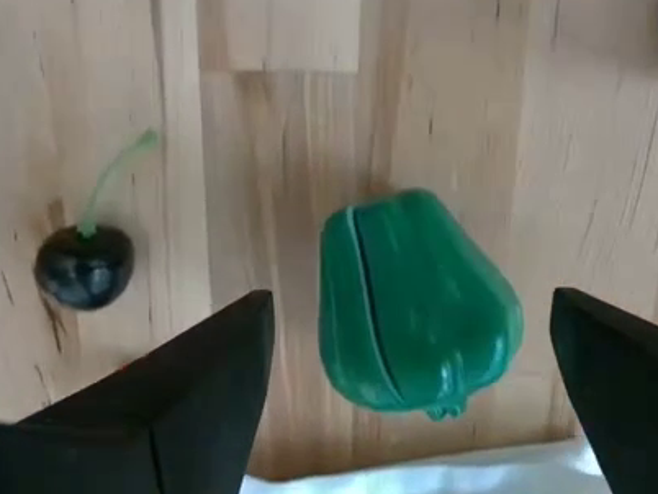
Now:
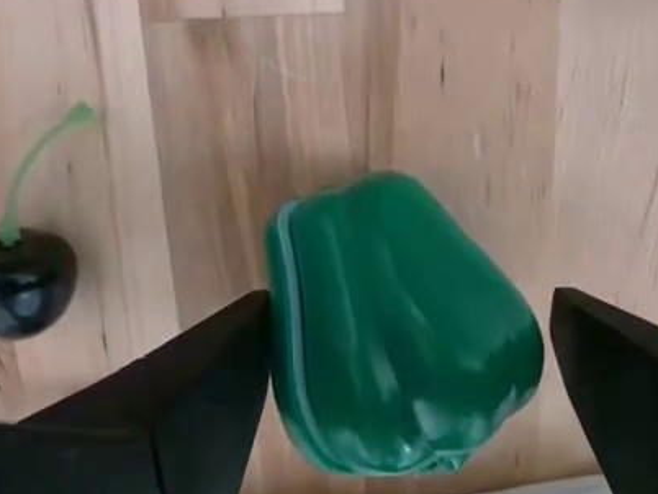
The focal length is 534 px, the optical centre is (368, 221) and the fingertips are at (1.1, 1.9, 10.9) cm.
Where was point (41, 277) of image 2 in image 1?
[110, 263]
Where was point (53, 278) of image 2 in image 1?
[118, 264]
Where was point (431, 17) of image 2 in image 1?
[424, 80]
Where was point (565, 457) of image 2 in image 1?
[511, 428]
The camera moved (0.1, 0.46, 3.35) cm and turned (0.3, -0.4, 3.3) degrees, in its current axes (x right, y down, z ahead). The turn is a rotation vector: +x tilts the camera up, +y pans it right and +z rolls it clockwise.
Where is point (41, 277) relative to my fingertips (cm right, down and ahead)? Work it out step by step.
Match in image 1: (110, 263)
Lens distortion: small
With the camera's turn undone = (110, 263) rotated by (-0.3, 0.4, -3.3) degrees = (117, 280)
Disparity in x = 117 - 41 = 76 px
Pixels from centre = 117 - 368 = -251 px
Depth = (focal length × move right - pixels from centre × move ahead) / disparity = (534 × 0.1 - (-251) × 3.35) / 76 = (53.4 - (-840.85)) / 76 = 894.25 / 76 = 11.8 cm
Right of the camera = (x - centre x) × depth / focal length = (41 - 368) × 11.8 / 534 = -7.2 cm
Down from the camera = (y - centre y) × depth / focal length = (277 - 221) × 11.8 / 534 = 1.2 cm
Offset = (right, down, depth) - fingertips = (-7.2, 1.2, 11.8) - (1.1, 1.9, 10.9) = (-8.3, -0.7, 0.9) cm
Is that point where the fingertips would close? no
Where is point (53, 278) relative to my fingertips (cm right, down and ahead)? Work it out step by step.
Match in image 1: (118, 264)
Lens distortion: small
With the camera's turn undone = (118, 264) rotated by (-0.3, 0.4, -3.3) degrees = (125, 281)
Disparity in x = 125 - 53 = 72 px
Pixels from centre = 125 - 368 = -243 px
Depth = (focal length × move right - pixels from centre × move ahead) / disparity = (534 × 0.1 - (-243) × 3.35) / 72 = (53.4 - (-814.05)) / 72 = 867.45 / 72 = 12.0 cm
Right of the camera = (x - centre x) × depth / focal length = (53 - 368) × 12.0 / 534 = -7.1 cm
Down from the camera = (y - centre y) × depth / focal length = (278 - 221) × 12.0 / 534 = 1.3 cm
Offset = (right, down, depth) - fingertips = (-7.1, 1.3, 12.0) - (1.1, 1.9, 10.9) = (-8.2, -0.6, 1.1) cm
Is that point where the fingertips would close? no
